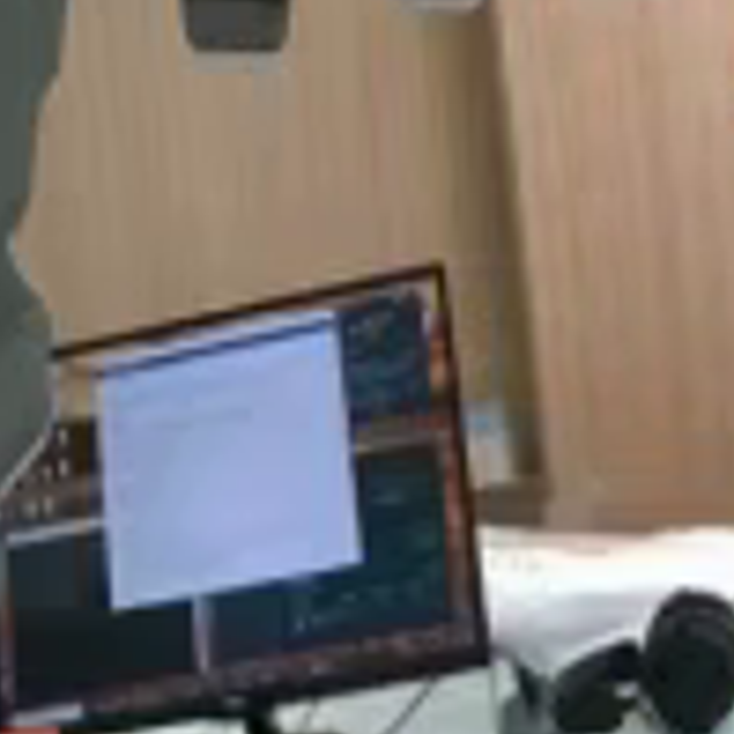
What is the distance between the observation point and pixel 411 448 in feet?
3.52

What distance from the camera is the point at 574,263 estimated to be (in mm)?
2645

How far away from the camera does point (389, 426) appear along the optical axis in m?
1.08

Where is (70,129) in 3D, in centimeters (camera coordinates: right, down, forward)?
(-82.6, -50.0, 282.4)

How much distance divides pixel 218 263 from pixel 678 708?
2.01 m

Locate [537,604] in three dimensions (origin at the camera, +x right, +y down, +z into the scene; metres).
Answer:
(0.188, 0.196, 1.128)

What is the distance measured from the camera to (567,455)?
104.21 inches

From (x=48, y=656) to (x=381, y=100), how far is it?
1936mm

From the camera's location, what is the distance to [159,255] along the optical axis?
2832mm

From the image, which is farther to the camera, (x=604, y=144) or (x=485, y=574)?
(x=604, y=144)

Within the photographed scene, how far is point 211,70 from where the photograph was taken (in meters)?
2.83

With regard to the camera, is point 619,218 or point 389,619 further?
point 619,218

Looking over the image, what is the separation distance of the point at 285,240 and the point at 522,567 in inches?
70.76

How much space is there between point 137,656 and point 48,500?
0.16m

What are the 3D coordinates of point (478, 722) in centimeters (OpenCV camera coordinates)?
(12.5, 30.1, 115.6)

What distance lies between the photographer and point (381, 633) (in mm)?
1064

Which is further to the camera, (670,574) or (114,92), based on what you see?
(114,92)

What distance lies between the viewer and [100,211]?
2826mm

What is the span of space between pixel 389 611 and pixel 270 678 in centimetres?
13.6

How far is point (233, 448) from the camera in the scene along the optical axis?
110.1 cm

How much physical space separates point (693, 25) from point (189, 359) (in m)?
2.00
